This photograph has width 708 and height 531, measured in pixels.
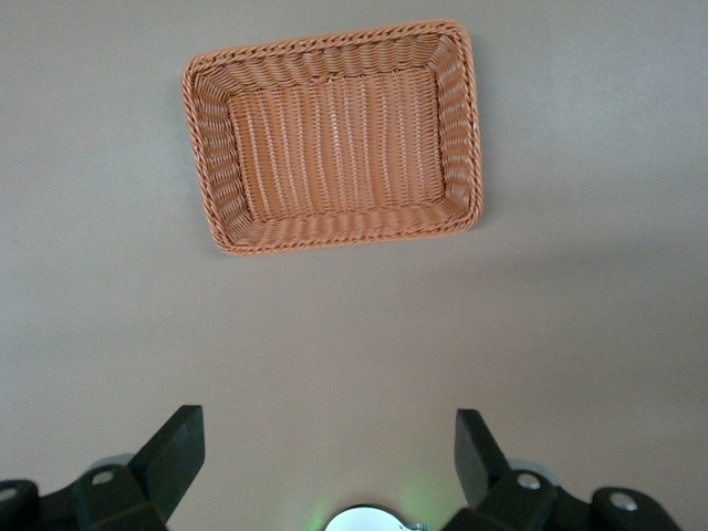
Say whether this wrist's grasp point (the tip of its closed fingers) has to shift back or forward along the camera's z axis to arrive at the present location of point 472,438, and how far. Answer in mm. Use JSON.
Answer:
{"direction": "back", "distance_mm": 37}

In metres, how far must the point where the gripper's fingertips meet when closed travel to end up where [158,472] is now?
0.064

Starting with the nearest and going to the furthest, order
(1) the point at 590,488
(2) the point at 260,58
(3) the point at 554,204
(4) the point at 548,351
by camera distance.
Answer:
(2) the point at 260,58 < (3) the point at 554,204 < (4) the point at 548,351 < (1) the point at 590,488

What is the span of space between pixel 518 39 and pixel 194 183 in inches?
18.33

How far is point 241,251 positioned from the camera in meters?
0.551

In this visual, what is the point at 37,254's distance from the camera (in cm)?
62.9

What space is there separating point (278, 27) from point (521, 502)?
593 millimetres

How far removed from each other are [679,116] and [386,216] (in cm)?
39.8

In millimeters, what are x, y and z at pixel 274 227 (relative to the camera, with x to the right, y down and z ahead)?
(-112, -58, 584)

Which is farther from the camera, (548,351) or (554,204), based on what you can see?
(548,351)

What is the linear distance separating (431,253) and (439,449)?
31.5 cm

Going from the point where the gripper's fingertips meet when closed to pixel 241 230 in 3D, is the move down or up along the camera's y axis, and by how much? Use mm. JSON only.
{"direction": "up", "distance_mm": 115}

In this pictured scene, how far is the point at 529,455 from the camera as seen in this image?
0.669 m

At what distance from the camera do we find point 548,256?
59.7 cm

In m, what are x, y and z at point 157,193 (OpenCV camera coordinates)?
(-0.281, -0.109, 0.600)

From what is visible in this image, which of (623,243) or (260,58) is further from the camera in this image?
(623,243)

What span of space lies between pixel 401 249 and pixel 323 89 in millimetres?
236

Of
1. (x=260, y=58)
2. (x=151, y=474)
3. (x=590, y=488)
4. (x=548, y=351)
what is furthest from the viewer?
(x=590, y=488)

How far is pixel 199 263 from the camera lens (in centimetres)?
62.1

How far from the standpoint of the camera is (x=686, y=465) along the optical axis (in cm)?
66.0

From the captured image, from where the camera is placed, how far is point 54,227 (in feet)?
2.026

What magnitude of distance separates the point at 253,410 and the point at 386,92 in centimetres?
50.8

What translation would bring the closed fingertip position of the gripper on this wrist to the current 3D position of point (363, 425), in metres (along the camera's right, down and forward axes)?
(0.020, 0.181, 0.506)

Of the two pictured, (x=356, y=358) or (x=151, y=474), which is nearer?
(x=151, y=474)

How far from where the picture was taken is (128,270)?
628 millimetres

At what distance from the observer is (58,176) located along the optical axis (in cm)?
60.0

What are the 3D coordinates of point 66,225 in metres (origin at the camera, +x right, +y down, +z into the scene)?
(-0.421, -0.065, 0.616)
